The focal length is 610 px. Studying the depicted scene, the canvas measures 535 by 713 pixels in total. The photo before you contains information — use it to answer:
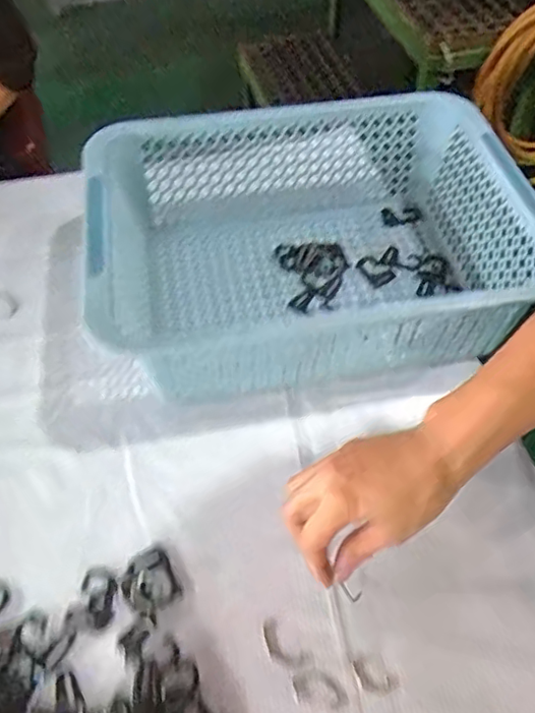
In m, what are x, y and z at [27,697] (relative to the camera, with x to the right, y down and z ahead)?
(-0.157, 0.224, 0.397)

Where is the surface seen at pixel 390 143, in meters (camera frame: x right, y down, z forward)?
(0.133, -0.231, 0.659)

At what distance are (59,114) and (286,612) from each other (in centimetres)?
73.1

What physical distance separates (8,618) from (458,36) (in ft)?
3.974

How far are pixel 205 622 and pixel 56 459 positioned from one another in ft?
0.625

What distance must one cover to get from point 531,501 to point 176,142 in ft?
1.527

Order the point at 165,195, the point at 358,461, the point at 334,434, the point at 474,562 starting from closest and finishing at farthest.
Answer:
the point at 358,461, the point at 474,562, the point at 334,434, the point at 165,195

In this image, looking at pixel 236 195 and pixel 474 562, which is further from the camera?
pixel 236 195

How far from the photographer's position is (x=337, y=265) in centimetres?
64.0

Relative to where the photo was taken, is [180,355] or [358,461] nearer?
[358,461]

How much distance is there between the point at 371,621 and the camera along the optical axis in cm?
42.5

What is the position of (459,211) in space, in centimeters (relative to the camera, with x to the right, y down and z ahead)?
(19.8, -15.0, 62.4)

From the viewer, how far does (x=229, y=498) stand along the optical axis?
0.488 m

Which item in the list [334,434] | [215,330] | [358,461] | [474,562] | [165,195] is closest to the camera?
[358,461]

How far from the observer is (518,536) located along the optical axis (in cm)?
45.9

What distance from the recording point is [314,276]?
2.074ft

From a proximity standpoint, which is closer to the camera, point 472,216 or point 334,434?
point 334,434

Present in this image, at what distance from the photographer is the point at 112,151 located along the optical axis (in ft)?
1.928

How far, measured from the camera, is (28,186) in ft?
2.364

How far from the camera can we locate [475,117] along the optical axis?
0.605 meters

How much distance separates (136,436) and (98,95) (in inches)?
22.78

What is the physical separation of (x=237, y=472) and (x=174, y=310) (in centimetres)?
18.5

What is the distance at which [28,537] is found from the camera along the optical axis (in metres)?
0.471
